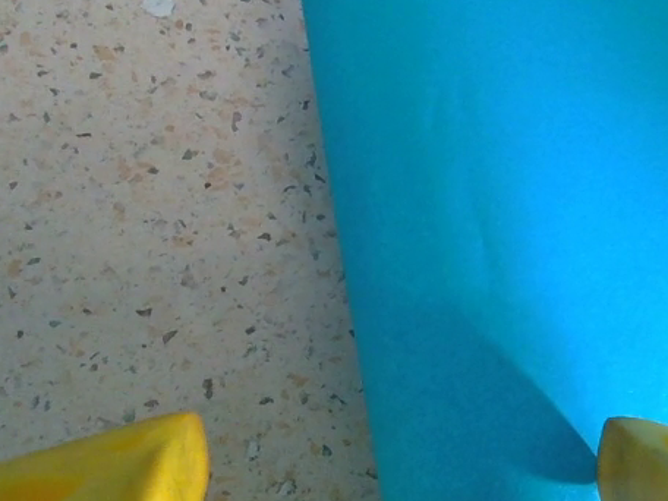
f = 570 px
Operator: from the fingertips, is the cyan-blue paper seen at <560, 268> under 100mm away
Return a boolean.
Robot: True
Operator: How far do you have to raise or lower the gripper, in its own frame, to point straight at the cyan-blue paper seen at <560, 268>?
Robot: Up: 24mm
